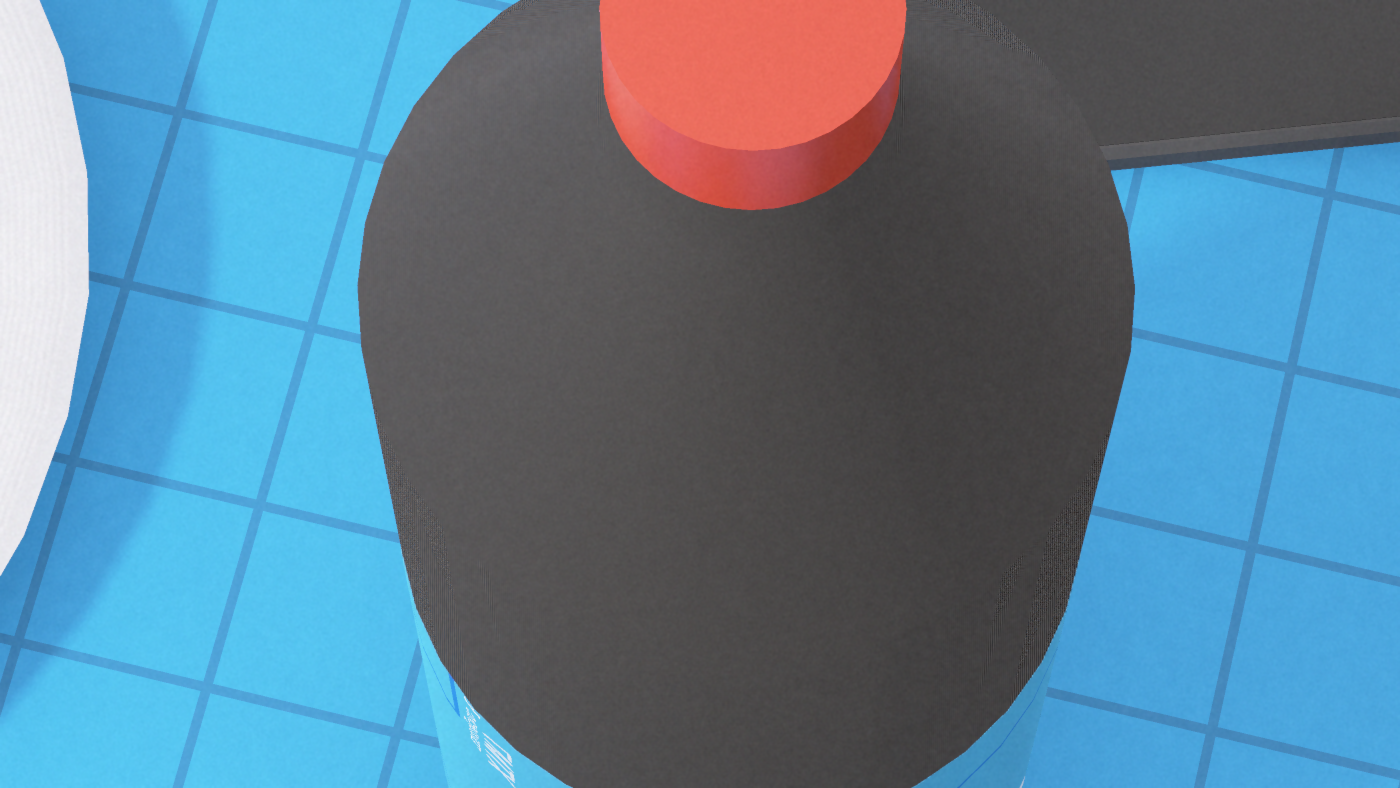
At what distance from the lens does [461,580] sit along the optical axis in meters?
0.554

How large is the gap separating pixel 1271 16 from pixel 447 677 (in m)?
0.246

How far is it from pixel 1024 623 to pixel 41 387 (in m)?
0.242

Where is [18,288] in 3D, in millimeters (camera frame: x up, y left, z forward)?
(17, 109, 775)

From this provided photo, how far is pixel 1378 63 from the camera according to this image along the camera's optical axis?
799 millimetres

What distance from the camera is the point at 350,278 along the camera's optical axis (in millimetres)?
795

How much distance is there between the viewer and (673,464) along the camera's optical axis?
51.4 cm

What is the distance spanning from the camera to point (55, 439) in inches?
30.02

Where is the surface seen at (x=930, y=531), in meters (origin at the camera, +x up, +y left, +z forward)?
(-0.015, -0.025, 0.526)

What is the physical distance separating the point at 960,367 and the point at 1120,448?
0.274 m

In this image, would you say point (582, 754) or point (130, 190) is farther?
point (130, 190)

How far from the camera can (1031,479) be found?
532 millimetres

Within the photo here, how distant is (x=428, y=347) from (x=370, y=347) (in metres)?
0.014

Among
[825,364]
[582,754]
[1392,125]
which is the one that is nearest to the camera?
[825,364]

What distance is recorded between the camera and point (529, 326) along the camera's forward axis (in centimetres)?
51.4

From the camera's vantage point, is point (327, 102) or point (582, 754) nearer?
point (582, 754)

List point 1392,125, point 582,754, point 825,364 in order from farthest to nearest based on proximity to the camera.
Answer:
point 1392,125 > point 582,754 > point 825,364

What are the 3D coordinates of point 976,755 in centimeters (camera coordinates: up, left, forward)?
(-4.6, -3.5, 61.8)

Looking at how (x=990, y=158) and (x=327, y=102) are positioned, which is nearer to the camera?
(x=990, y=158)

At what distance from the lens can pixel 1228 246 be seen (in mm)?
797

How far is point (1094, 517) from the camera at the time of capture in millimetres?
782

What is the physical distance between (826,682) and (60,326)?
10.09 inches

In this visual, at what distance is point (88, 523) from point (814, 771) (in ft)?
0.757
